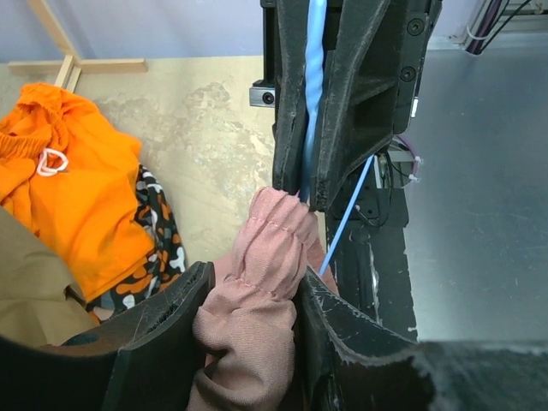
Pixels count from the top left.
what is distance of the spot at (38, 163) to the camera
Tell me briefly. 51.8 centimeters, roughly.
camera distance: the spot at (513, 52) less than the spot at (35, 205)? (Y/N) N
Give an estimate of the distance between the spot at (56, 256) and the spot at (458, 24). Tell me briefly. Looks like 76.8 centimeters.
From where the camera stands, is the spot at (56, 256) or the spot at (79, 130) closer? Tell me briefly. The spot at (56, 256), by the look of it.
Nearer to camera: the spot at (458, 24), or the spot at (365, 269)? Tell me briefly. Going with the spot at (365, 269).
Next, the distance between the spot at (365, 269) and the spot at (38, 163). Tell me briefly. About 48.7 centimeters apart.
